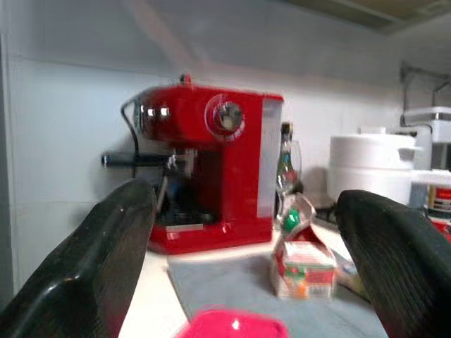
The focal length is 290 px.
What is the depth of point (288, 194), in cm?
66.6
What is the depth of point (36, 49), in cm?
53.9
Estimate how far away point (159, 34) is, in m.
0.636
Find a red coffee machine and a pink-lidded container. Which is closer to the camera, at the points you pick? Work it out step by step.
Red coffee machine: at (221, 132), depth ≈ 47.5 cm
Pink-lidded container: at (212, 323), depth ≈ 20.0 cm
Compare the depths: 20.0 < 47.5
Closer: pink-lidded container
